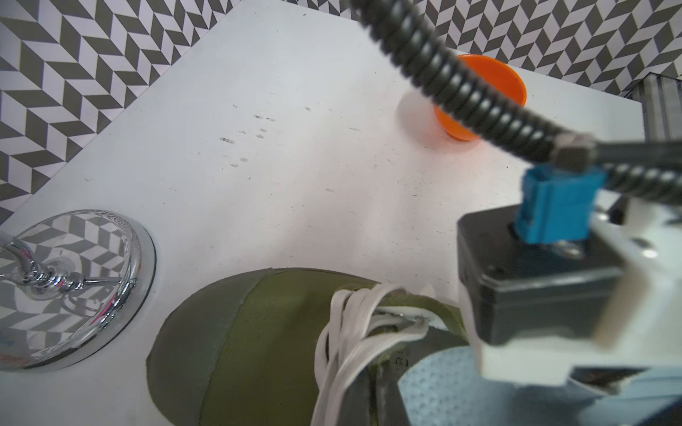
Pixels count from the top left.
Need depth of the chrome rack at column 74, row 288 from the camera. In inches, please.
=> Close to 9 inches.
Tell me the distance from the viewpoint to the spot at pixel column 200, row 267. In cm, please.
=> Estimated at 25 centimeters.
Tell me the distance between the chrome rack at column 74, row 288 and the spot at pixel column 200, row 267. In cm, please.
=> Approximately 10 centimeters.
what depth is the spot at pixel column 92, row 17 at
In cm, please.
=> 31 centimeters, roughly.
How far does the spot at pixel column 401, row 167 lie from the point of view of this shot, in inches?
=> It's roughly 12 inches from the lens.
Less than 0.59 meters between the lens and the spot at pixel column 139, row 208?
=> Yes
